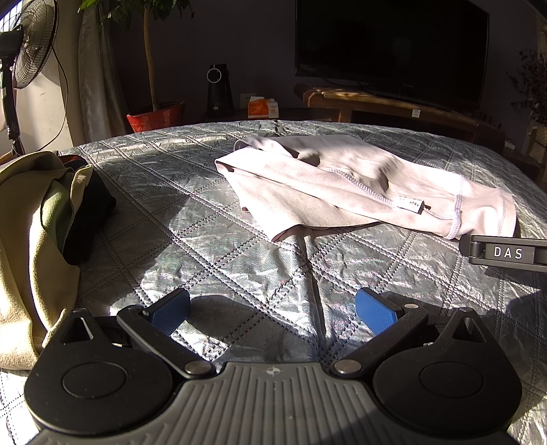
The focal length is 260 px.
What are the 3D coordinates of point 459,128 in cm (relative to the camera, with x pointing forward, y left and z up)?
(86.1, -86.2, 47.4)

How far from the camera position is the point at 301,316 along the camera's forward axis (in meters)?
0.142

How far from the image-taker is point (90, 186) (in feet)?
0.660

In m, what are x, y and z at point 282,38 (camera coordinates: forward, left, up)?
(0.978, -0.053, 0.944)

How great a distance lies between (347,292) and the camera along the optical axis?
0.156 meters

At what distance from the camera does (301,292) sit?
15.4 centimetres

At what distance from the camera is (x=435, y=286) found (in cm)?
15.4

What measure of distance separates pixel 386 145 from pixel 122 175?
40.9cm

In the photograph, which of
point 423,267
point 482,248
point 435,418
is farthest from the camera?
point 423,267

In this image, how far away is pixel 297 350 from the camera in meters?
0.126

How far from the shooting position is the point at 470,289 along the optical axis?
0.148 metres

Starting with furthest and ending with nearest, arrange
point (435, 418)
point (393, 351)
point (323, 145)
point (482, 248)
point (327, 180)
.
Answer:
point (323, 145) → point (327, 180) → point (482, 248) → point (393, 351) → point (435, 418)

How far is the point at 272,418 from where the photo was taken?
0.136ft

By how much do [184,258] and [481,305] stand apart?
22.8 centimetres

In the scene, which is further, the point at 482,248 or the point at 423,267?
the point at 423,267

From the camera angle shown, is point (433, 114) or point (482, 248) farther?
point (433, 114)

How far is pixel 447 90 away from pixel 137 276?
1407 mm

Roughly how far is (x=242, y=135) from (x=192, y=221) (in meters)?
0.227

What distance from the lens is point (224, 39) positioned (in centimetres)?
95.9

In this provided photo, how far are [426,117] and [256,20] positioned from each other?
0.908 m

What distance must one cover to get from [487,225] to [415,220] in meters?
0.075

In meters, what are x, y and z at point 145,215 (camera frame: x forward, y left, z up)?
(0.224, 0.121, 0.016)

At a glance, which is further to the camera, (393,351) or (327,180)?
(327,180)
